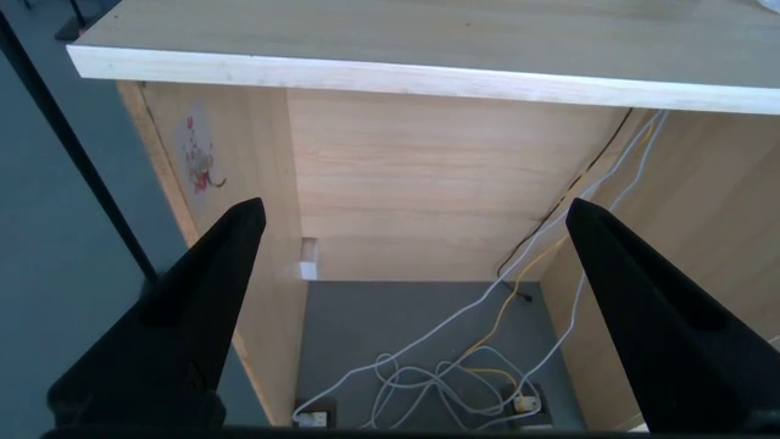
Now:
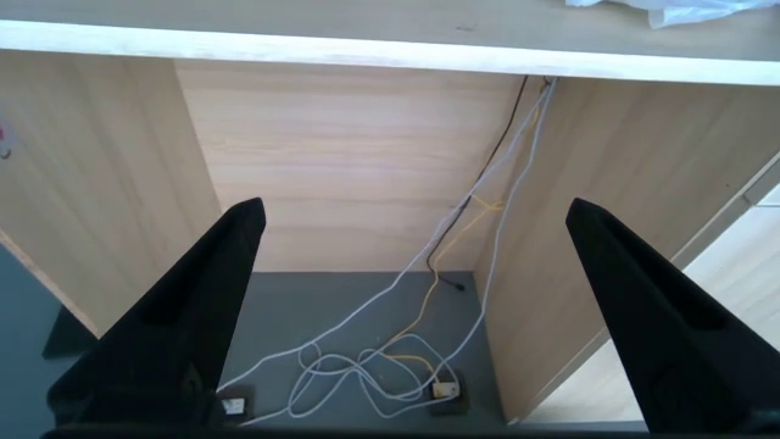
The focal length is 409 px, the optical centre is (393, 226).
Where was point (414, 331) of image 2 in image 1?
[489, 343]
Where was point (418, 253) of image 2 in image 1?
[492, 263]
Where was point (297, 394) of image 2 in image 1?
[379, 407]
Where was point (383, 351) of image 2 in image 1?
[460, 364]
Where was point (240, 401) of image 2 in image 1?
[323, 415]
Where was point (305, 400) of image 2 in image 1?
[388, 414]
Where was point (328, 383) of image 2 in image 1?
[409, 396]
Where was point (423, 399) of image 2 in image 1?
[505, 413]
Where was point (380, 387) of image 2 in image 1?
[462, 401]
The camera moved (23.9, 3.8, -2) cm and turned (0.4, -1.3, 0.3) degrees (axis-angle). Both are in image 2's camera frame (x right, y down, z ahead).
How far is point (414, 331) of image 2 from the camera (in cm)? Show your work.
Same point in image 1: (489, 343)
Lens distortion: small
Corrected for the turn = (489, 343) rotated by (-0.4, 1.3, -0.3) degrees = (500, 346)
Shift in x = 500 − 414 = 86 px
Pixels from centre = 500 − 393 = 107 px
Depth = (focal length × move right − pixels from centre × move ahead) / shift = (409 × 23.9 − 107 × (-2)) / 86 = (9775.1 − (-214)) / 86 = 9989.1 / 86 = 116.2 cm
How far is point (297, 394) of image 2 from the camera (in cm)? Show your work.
Same point in image 1: (379, 407)
Lens distortion: small
Corrected for the turn = (379, 407) rotated by (-0.4, 1.3, -0.3) degrees = (389, 410)
Shift in x = 389 − 297 = 92 px
Pixels from centre = 389 − 393 = -4 px
Depth = (focal length × move right − pixels from centre × move ahead) / shift = (409 × 23.9 − (-4) × (-2)) / 92 = (9775.1 − 8) / 92 = 9767.1 / 92 = 106.2 cm
